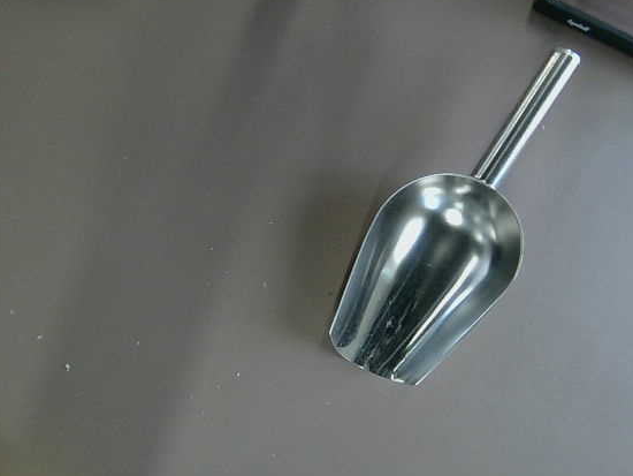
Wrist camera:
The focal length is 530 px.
The distance between the lens and the spot at <175, 261> is 36.2 centimeters.
The spot at <631, 226> is at a depth of 38.1 centimeters.
In this image, the depth of the spot at <184, 170> is roughly 36.1 centimeters.
The camera is separated from the spot at <620, 287> by 38.1 centimeters.
Taking depth into account, the spot at <175, 261> and the spot at <357, 299> are 12.5 centimeters apart.
